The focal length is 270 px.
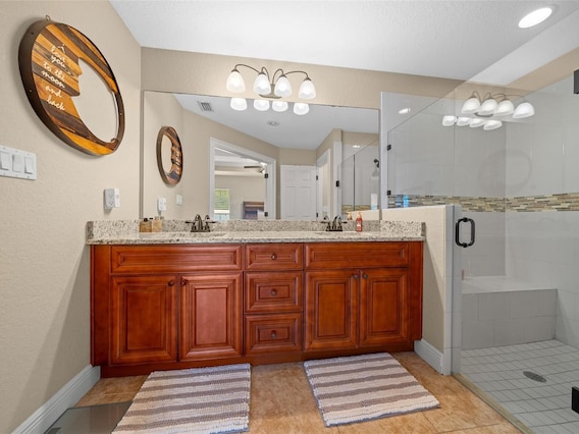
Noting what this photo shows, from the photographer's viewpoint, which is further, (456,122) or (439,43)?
(456,122)

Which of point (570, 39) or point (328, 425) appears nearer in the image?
point (328, 425)

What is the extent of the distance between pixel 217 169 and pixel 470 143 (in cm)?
219

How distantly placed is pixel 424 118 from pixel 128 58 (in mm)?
2401

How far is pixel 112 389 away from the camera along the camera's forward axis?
4.85 ft

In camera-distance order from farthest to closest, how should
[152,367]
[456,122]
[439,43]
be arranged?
1. [456,122]
2. [439,43]
3. [152,367]

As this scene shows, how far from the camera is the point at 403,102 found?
94.0 inches

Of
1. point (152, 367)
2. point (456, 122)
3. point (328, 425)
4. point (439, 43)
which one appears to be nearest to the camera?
point (328, 425)

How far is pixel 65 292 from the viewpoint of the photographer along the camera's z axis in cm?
131

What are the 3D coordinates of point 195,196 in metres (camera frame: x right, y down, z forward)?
(-0.76, -0.17, 2.15)

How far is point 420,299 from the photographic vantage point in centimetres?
183

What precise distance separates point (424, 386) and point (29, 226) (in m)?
2.10

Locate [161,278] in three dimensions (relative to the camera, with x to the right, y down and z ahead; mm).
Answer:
(-741, 358, 1552)

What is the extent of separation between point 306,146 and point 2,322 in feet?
6.63

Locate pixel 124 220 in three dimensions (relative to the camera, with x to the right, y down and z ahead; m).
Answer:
(-1.12, 0.02, 1.82)

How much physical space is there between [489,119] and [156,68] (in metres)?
2.79

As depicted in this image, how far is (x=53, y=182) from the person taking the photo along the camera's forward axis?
48.1 inches

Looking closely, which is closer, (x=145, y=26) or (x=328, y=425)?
(x=328, y=425)

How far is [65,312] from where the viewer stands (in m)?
1.31

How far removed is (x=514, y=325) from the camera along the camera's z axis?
73.9 inches

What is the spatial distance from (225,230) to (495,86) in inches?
103

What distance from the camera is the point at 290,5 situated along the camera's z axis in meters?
1.64

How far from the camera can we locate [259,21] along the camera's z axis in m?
1.78
